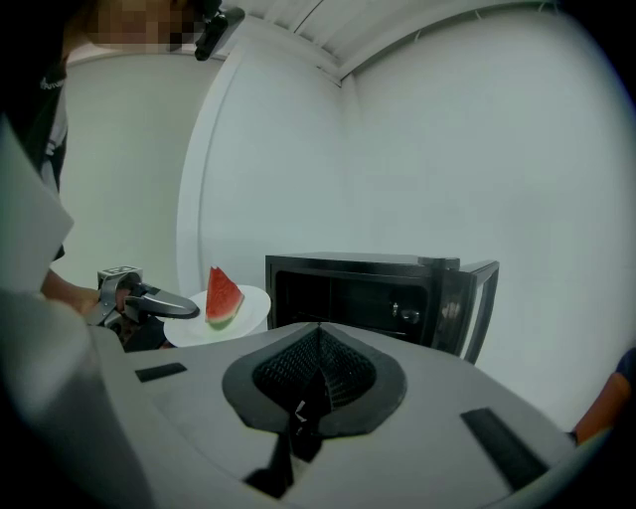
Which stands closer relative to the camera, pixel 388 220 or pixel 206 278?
pixel 206 278

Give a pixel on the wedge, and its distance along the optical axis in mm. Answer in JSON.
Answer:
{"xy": [224, 295], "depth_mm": 181}

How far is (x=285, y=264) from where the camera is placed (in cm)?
30.0

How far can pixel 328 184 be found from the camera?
3.109ft

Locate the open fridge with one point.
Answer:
(348, 293)

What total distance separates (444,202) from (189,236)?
117.7cm

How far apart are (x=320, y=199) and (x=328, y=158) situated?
1.056ft

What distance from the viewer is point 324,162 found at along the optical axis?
0.920m

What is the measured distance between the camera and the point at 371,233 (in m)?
0.923

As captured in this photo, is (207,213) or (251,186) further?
(251,186)

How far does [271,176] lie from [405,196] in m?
0.735

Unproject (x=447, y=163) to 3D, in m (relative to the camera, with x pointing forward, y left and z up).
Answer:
(0.539, -0.631, 0.433)

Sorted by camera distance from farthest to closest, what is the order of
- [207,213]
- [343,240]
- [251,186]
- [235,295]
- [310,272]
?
[343,240], [251,186], [207,213], [310,272], [235,295]

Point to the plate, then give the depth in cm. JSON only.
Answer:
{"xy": [255, 305], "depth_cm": 20.1}

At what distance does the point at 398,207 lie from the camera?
2.540ft

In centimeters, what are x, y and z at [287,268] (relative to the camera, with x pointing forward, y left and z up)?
(29.8, 6.4, -3.5)

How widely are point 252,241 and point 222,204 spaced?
22.2cm

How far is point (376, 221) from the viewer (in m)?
0.890

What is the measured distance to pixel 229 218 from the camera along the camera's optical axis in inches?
24.19

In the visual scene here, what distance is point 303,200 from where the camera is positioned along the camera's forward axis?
0.840 m
